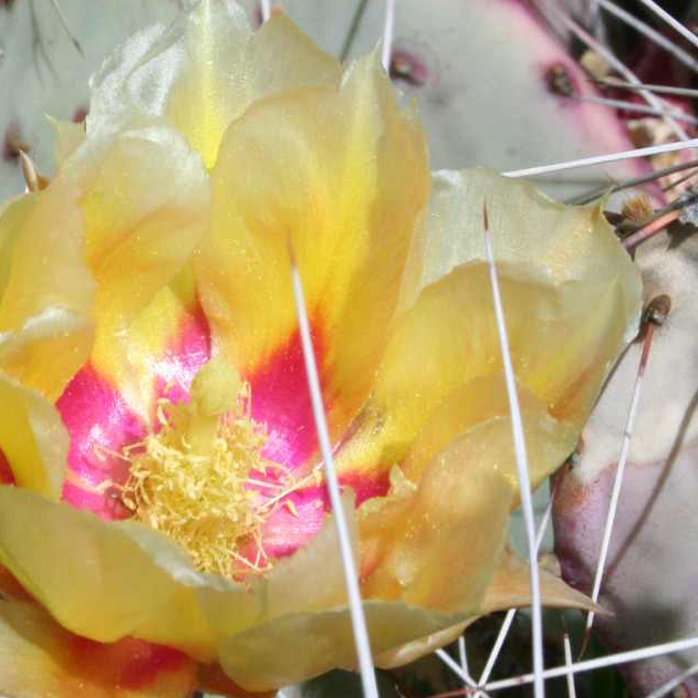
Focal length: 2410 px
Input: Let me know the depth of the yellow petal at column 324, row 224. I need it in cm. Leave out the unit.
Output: 25.8
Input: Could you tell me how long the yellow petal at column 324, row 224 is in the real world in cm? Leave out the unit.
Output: 4.0
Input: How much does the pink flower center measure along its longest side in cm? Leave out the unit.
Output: 3.7
